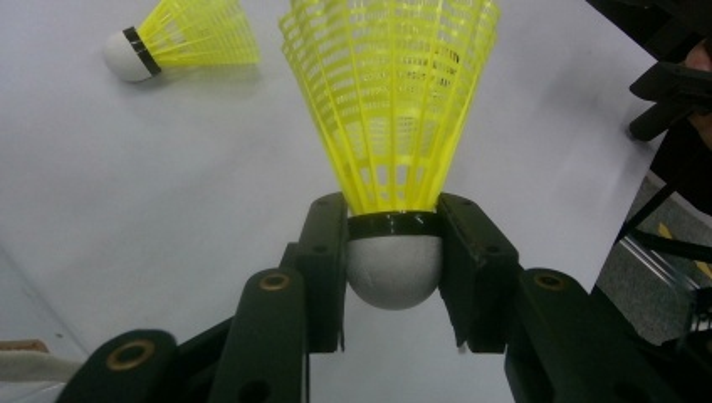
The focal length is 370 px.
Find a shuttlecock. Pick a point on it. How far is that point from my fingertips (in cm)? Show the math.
Where the fingertips would meet: pixel (387, 225), depth ≈ 11.4 cm
Shuttlecock: pixel (193, 32), depth ≈ 20.4 cm
Ahead = object depth − fingertip depth = 20.4 − 11.4 = 9.0 cm
Right of the fingertips ≈ -10.1 cm
Down from the fingertips ≈ -10.3 cm
Total distance = √(ahead² + right² + down²) = √(9.0² + (-10.1)² + (-10.3)²) = 17.0 cm
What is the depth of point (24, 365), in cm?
10.7
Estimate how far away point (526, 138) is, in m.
0.301
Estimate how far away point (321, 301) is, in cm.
7.5
